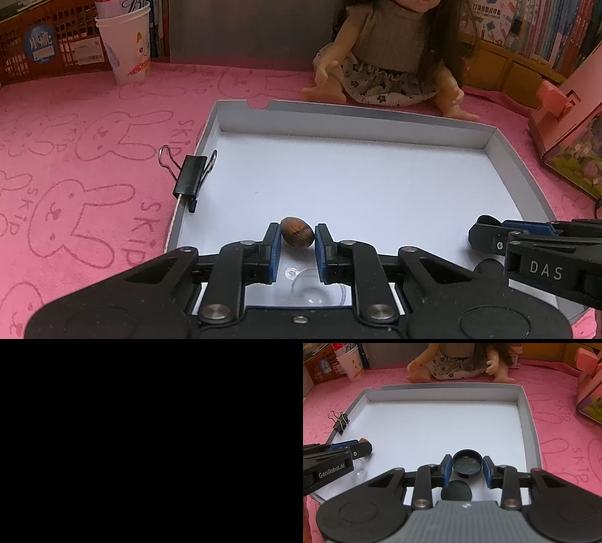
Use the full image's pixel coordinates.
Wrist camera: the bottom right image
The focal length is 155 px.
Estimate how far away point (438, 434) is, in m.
0.212
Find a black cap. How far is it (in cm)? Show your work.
Position in the image: (467, 462)
Edge pixels: (467, 449), (467, 478)
Size in pixels = 478 - 449 = 29 px
Real size ≈ 3.1 cm
Depth = focal length × real size / size in pixels = 155 × 3.1 / 29 = 16.6 cm
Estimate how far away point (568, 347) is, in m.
0.286
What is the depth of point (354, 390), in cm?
33.0
